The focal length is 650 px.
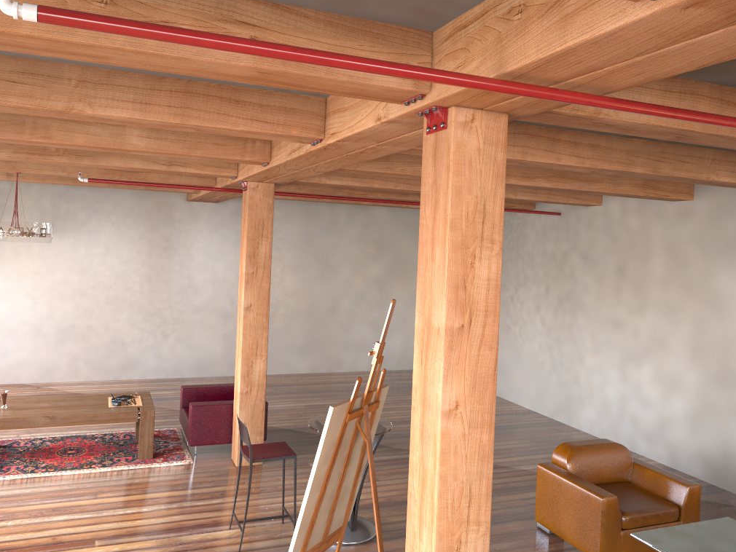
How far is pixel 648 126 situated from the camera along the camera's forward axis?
3312 mm

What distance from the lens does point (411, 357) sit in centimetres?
1302

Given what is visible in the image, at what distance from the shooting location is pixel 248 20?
2.47m

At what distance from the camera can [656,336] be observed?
310 inches

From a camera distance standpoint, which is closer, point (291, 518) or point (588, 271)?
point (291, 518)

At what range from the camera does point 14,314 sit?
10289mm

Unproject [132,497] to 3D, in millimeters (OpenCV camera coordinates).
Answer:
(-2198, 2064, 6131)

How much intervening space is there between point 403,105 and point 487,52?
0.73m

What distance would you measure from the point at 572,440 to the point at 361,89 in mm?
7076

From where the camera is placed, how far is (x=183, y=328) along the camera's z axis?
37.1ft

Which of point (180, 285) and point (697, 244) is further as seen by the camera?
point (180, 285)

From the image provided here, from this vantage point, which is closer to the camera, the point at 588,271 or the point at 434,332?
the point at 434,332

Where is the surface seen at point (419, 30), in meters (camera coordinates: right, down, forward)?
(0.22, -1.06, 2.75)

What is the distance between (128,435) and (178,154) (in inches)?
165

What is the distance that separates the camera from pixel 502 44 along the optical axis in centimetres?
229

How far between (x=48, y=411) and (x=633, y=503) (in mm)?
5774

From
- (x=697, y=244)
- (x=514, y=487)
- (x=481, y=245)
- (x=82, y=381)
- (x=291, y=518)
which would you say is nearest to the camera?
(x=481, y=245)

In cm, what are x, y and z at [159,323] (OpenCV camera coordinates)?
(-358, 82, 1114)

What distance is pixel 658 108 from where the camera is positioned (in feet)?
8.34

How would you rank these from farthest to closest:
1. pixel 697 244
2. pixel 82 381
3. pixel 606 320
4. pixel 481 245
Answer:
pixel 82 381, pixel 606 320, pixel 697 244, pixel 481 245

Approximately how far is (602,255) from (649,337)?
1316 mm

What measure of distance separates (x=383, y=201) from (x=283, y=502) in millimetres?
4130

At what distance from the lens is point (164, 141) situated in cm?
516
